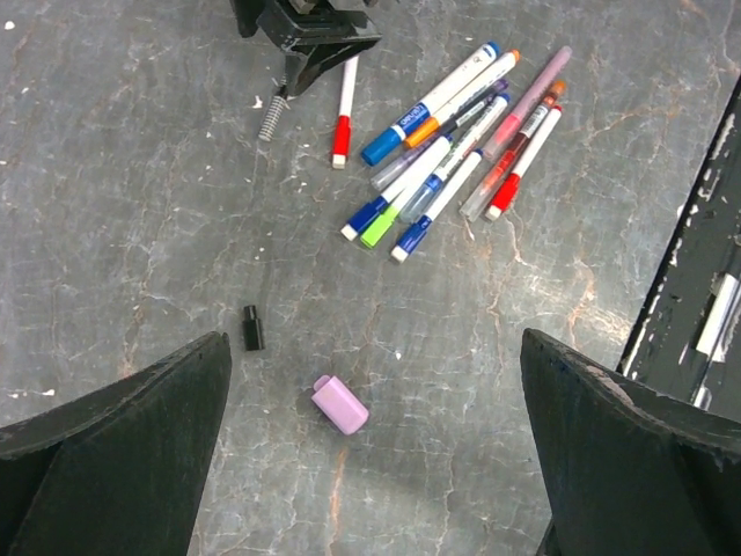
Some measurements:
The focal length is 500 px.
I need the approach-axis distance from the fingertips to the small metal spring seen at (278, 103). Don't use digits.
Twenty-seven centimetres

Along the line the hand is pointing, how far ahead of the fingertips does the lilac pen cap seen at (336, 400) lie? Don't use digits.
Eight centimetres

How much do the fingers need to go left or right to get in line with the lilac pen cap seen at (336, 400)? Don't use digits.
Three centimetres left

